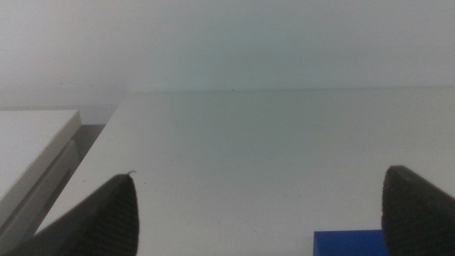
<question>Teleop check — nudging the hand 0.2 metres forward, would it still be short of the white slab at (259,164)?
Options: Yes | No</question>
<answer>Yes</answer>
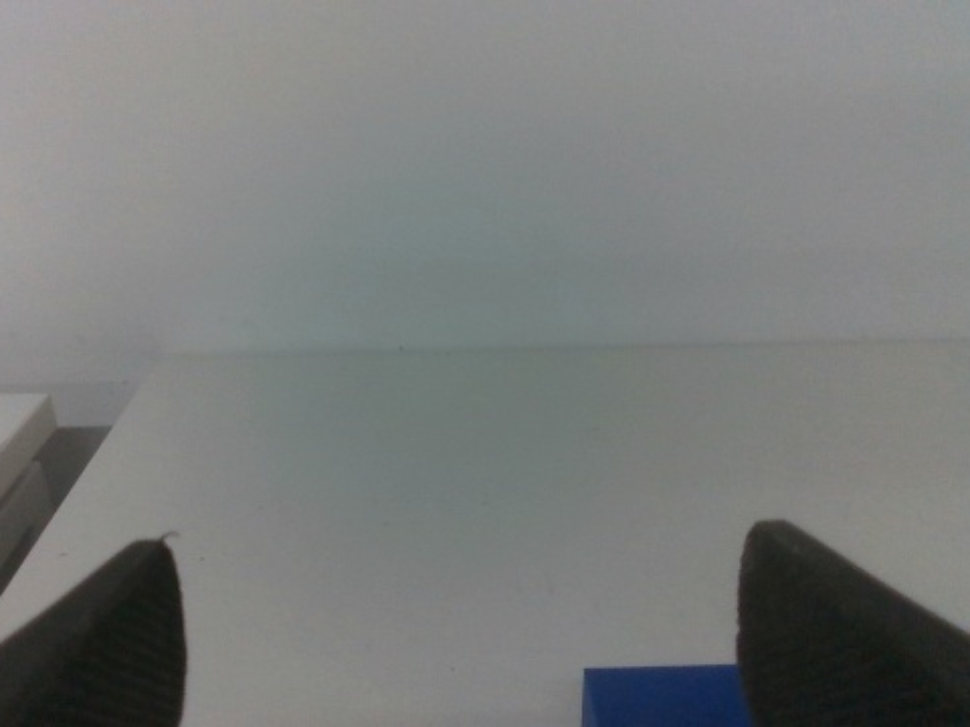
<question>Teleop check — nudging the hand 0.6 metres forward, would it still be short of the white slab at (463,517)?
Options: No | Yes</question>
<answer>No</answer>
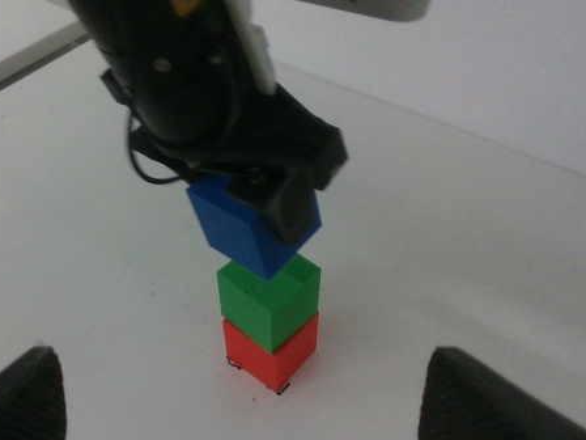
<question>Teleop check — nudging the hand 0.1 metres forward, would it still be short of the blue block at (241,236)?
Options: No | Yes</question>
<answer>Yes</answer>
